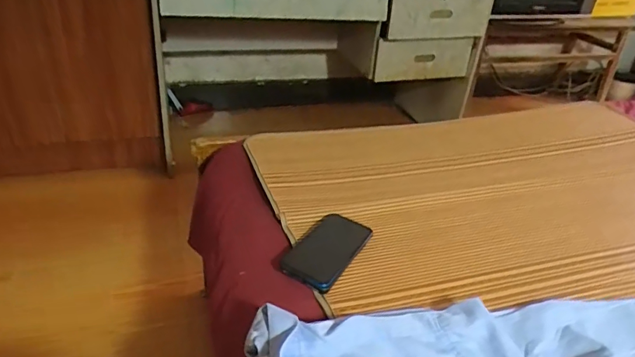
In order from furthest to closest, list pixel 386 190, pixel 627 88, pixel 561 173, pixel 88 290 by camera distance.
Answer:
pixel 627 88
pixel 88 290
pixel 561 173
pixel 386 190

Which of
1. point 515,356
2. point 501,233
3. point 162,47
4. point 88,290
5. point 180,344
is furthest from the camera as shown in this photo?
point 162,47

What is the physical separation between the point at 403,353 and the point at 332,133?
0.565m

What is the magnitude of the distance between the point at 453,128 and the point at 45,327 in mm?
1130

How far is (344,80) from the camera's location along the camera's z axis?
2.155 metres

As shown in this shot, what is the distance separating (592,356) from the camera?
0.542 metres

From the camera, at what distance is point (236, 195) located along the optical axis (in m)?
0.895

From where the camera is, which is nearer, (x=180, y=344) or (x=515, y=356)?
(x=515, y=356)

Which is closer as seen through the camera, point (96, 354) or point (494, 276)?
point (494, 276)

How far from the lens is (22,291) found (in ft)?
4.123

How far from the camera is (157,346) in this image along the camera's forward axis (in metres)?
1.089

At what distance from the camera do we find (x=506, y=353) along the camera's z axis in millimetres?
521

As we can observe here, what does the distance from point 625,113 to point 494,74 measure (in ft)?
3.622

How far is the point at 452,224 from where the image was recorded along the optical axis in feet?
2.517

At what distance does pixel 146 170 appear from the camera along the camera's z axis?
1.766 metres

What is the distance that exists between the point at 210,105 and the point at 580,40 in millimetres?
1771

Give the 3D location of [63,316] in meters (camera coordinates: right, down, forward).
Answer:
(-0.647, 0.351, 1.181)

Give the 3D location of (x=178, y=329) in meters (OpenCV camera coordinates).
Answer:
(-0.336, 0.364, 1.121)

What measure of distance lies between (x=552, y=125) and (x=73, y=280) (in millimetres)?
1313

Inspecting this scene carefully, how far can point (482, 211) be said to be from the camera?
80.5 centimetres

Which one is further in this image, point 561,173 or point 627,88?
point 627,88

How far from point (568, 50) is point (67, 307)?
224.3 cm

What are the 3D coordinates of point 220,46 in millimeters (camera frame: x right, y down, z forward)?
(-403, -549, 1934)
